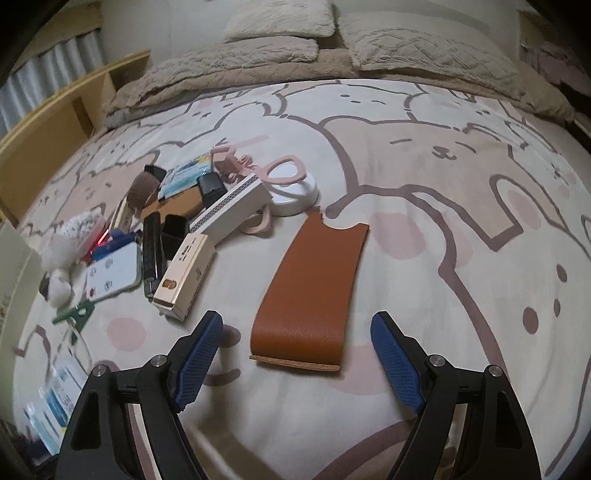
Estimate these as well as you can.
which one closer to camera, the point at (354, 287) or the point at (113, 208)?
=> the point at (354, 287)
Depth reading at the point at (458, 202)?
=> 16.8 centimetres
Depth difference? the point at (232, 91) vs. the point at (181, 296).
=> 38.7 centimetres
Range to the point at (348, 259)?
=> 13.9 centimetres
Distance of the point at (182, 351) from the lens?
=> 7.9 centimetres
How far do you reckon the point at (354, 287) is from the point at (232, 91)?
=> 65.4 centimetres
